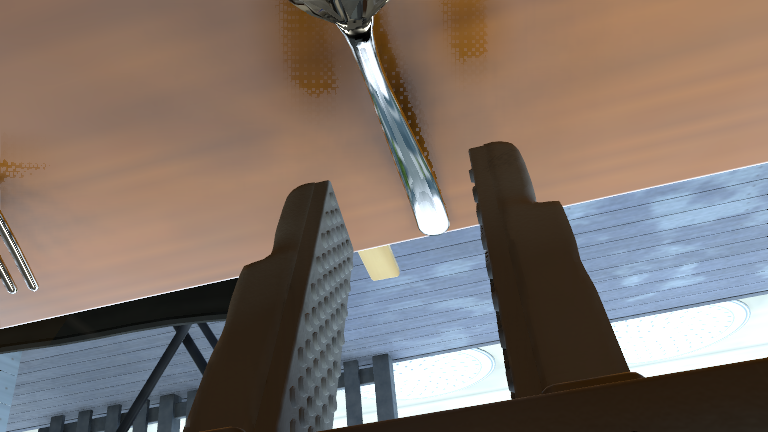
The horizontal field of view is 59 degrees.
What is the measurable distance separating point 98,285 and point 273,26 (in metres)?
0.122

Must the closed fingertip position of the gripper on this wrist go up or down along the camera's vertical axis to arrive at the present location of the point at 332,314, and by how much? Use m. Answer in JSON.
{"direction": "down", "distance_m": 0.022}

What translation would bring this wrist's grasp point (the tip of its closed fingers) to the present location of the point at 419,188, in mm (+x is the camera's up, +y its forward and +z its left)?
(4, 25, -4)

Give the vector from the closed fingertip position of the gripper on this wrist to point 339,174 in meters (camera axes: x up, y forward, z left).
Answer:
(0.007, 0.023, 0.017)

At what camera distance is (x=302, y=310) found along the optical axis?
0.110 m

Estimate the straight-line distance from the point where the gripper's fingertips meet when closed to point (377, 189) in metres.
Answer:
0.031

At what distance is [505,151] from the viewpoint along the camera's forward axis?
0.138 meters

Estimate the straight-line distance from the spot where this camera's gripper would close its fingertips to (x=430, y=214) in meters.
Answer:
0.040

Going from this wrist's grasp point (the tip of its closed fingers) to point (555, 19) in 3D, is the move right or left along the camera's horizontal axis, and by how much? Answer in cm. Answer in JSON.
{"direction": "right", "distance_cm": 2.9}

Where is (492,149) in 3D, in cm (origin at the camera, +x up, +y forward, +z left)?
(1.4, 14.0, -2.3)

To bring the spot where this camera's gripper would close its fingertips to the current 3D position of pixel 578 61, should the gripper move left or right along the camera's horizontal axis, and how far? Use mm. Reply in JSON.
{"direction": "right", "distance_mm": 37}

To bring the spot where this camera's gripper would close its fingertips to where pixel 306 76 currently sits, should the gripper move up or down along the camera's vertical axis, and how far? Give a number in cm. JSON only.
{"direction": "up", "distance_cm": 2.7}

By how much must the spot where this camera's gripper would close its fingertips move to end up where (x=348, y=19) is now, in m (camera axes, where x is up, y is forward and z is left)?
(0.031, -0.035, 0.012)

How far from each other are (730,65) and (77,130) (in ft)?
0.490

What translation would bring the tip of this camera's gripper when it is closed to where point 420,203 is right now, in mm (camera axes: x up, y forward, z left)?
(0, 34, -5)

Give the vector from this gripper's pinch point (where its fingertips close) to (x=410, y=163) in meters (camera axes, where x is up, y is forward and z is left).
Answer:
(0.009, 0.011, -0.001)

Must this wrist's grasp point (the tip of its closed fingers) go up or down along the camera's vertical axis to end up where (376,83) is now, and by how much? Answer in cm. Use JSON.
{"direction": "up", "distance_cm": 2.2}

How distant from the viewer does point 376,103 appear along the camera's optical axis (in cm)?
13.6

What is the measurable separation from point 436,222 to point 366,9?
89 millimetres

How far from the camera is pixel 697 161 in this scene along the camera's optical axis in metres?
0.186
